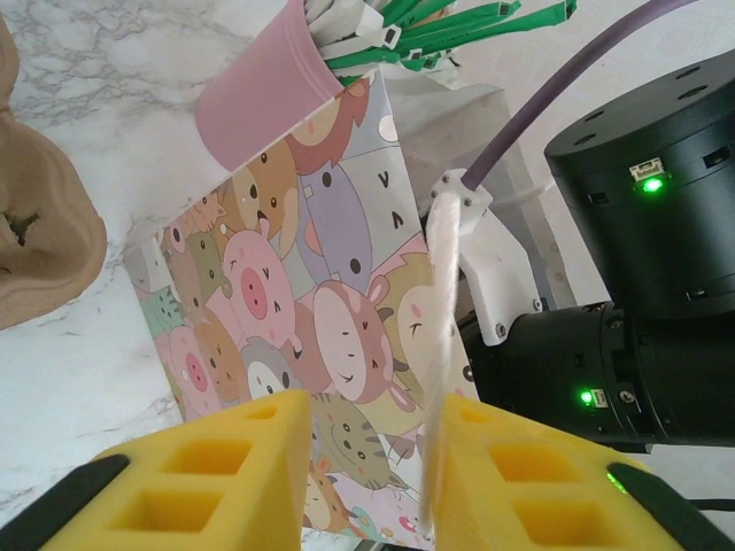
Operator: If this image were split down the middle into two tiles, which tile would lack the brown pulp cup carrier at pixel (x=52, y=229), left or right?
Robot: right
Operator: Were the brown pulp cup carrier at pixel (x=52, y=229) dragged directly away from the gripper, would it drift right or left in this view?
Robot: left
